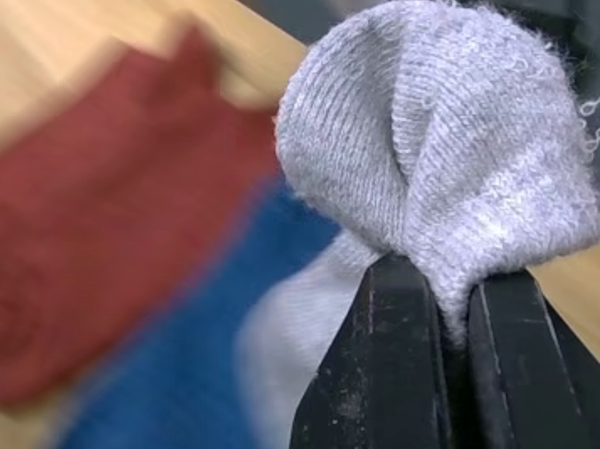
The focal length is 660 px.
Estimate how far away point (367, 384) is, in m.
0.07
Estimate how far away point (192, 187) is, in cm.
28.6
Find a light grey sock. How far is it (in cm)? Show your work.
Pixel: (432, 133)
Edge pixels: (333, 30), (558, 255)
Span in the image = sqrt((558 - 333)^2 + (255 - 30)^2) = 318 px
True span ≈ 4.4 cm
Depth = focal length * true span / span in the image = 660 * 4.4 / 318 = 9.1 cm
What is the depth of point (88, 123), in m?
0.34
